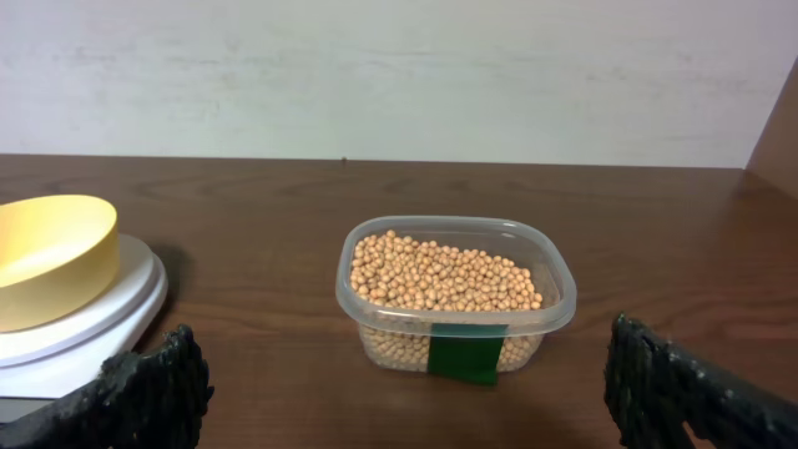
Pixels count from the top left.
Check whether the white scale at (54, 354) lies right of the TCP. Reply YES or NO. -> NO
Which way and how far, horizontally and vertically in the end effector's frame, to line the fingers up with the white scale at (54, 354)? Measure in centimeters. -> left 22.7cm and down 12.0cm
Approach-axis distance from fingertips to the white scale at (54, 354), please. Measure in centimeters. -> 13.2cm
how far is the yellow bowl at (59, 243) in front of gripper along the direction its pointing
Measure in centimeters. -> 21.7cm
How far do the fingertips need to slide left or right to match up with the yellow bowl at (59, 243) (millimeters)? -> left 276mm
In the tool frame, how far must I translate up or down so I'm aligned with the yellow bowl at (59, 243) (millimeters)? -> down 81mm
